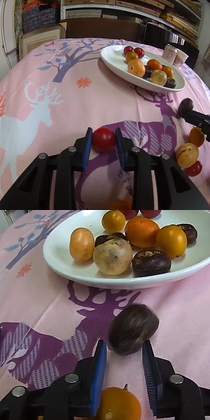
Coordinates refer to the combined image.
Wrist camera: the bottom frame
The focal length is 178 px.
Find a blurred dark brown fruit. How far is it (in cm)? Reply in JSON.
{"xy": [134, 329], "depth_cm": 12.1}
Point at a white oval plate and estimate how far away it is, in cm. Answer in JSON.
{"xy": [207, 220], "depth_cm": 23.2}
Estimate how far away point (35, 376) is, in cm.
13.9
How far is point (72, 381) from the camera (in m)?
0.075
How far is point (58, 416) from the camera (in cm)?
5.3
